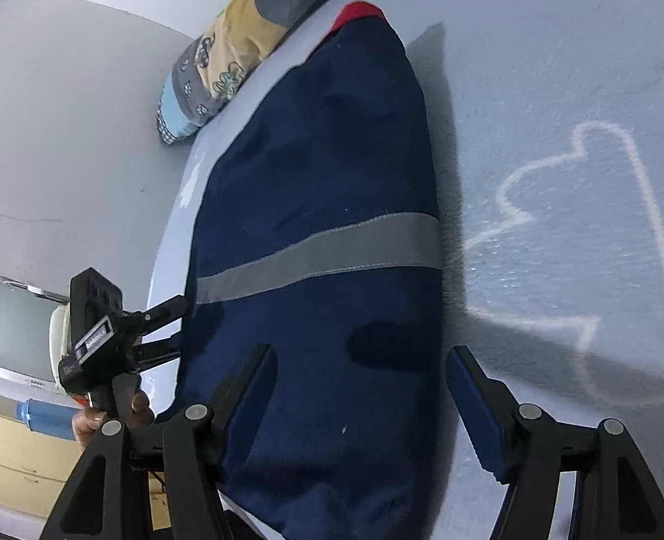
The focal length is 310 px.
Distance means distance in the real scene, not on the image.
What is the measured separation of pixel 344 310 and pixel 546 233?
96mm

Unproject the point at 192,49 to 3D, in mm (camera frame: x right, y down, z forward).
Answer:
(-355, -530, 567)

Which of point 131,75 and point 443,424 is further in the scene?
point 131,75

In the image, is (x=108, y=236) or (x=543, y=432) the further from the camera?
(x=108, y=236)

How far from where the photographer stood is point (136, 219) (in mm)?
772

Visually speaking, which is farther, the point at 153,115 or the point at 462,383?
the point at 153,115

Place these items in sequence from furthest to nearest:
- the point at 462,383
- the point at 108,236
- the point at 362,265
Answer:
the point at 108,236 > the point at 362,265 > the point at 462,383

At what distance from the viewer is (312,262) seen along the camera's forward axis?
0.540 feet

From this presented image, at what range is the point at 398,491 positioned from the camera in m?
0.109

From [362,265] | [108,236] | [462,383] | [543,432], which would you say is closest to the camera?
[543,432]

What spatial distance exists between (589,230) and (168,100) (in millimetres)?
915

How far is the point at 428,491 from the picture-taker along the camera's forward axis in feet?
0.362

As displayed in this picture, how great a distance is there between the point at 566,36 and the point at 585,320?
159 millimetres

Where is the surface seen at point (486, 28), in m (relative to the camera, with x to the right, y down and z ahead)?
(0.100, -0.165, 0.145)

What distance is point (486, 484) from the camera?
0.097m

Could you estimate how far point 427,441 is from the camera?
11.6cm

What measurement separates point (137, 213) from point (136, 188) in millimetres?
76

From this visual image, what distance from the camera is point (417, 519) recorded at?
0.105m

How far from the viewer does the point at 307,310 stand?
0.525 feet

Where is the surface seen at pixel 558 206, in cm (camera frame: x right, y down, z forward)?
(9.3, -2.7, 10.3)

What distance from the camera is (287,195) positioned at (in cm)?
18.7

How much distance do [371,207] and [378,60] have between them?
0.311 ft

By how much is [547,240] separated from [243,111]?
55.2cm
